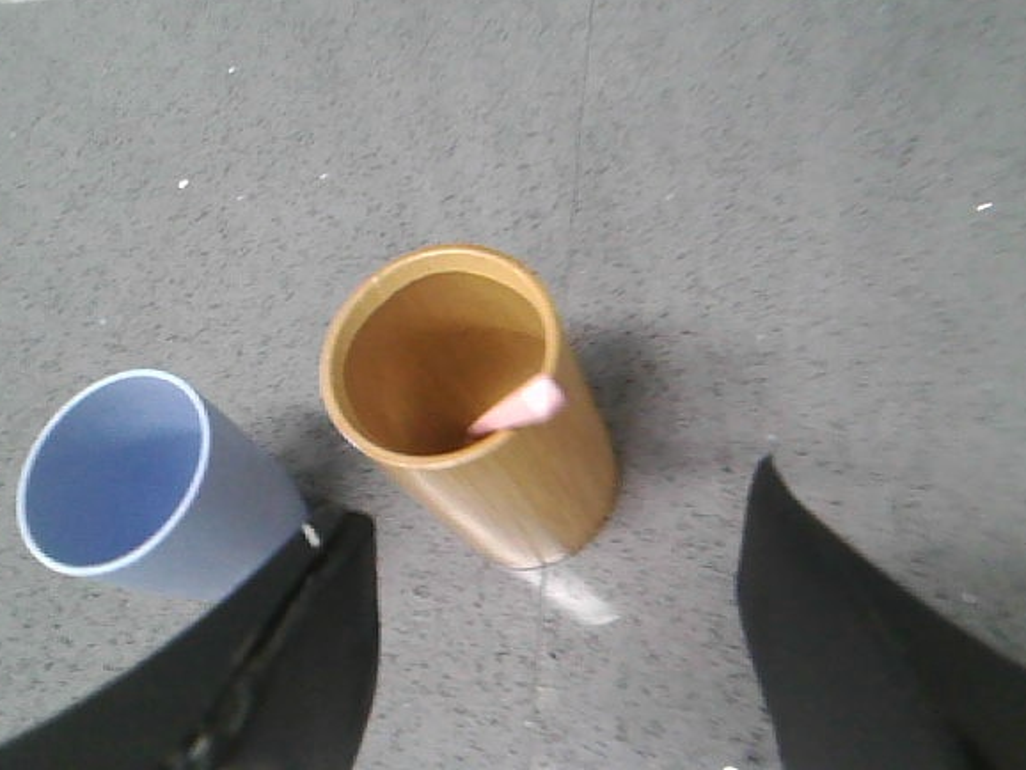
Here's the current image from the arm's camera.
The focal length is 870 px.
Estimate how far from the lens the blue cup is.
The blue cup sits about 14.9 inches away.
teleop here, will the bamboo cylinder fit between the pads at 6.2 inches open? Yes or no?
Yes.
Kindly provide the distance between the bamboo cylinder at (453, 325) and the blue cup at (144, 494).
~6.3 inches
